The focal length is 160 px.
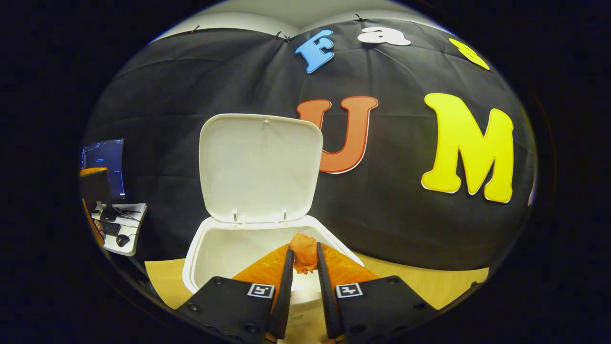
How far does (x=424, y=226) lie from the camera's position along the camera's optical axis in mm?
318

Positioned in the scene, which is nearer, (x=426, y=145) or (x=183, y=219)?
(x=426, y=145)

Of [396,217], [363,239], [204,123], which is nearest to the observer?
[396,217]

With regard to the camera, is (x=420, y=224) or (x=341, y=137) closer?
(x=420, y=224)

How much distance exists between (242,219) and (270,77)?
2.399ft

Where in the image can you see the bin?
(200, 248)

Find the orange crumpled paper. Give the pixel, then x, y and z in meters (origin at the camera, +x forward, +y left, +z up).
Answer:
(303,251), at (0.120, 0.003, -0.075)

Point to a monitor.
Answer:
(102, 163)

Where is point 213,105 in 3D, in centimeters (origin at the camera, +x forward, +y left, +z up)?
(55.7, 45.6, 39.2)

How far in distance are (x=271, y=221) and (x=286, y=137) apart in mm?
167

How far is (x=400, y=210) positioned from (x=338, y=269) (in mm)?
377

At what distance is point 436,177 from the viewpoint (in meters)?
0.297

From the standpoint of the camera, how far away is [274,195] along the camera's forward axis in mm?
252

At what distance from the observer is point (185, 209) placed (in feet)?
2.173

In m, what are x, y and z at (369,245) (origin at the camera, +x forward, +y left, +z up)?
(0.439, -0.212, -0.267)

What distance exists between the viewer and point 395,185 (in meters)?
0.379

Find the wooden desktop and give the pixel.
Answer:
(429, 286)

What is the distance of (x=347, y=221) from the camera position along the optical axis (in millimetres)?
475

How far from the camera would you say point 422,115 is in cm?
30.4

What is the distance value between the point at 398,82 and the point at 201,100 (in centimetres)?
91.7

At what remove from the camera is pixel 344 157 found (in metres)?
0.473
